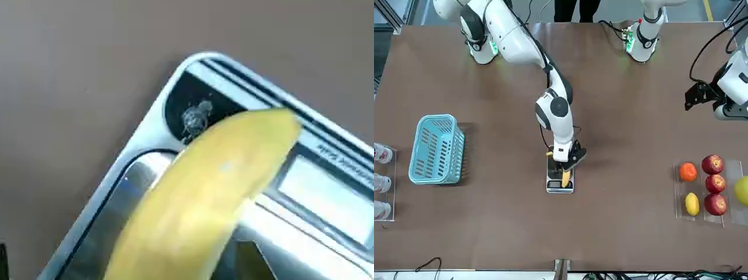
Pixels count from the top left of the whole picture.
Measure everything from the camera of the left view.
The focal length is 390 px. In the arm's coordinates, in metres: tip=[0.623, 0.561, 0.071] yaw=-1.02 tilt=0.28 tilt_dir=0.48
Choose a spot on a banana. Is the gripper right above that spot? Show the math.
Banana: at (189, 238)
Spot straight below the gripper: (124, 245)
Offset right in the image ~ 0.025 m
Offset up in the image ~ 0.003 m
Image right, in the arm's axes = (cos(yaw), sin(yaw)) = (cos(-1.02), sin(-1.02)) = (0.523, -0.852)
Image up, in the arm's axes = (-sin(yaw), cos(yaw)) = (0.852, 0.523)
Move = offset right * image right + offset up * image up = 0.025 * (0.523, -0.852) + 0.003 * (0.852, 0.523) = (0.016, -0.020) m
Target = tip + move = (0.623, 0.561) + (0.016, -0.020) = (0.639, 0.541) m
Distance to move = sqrt(0.016**2 + (-0.020)**2) = 0.026 m
Lined up (within 0.02 m)? 0.026 >= 0.02, so no
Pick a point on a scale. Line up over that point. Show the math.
Scale: at (325, 203)
Spot straight below the gripper: (124, 245)
Offset right in the image ~ 0.098 m
Offset up in the image ~ 0.014 m
Image right, in the arm's axes = (cos(yaw), sin(yaw)) = (cos(-1.02), sin(-1.02)) = (0.523, -0.852)
Image up, in the arm's axes = (-sin(yaw), cos(yaw)) = (0.852, 0.523)
Move = offset right * image right + offset up * image up = 0.098 * (0.523, -0.852) + 0.014 * (0.852, 0.523) = (0.063, -0.076) m
Target = tip + move = (0.623, 0.561) + (0.063, -0.076) = (0.686, 0.485) m
Distance to move = sqrt(0.063**2 + (-0.076)**2) = 0.099 m
Already lined up (within 0.02 m)? 0.099 >= 0.02, so no
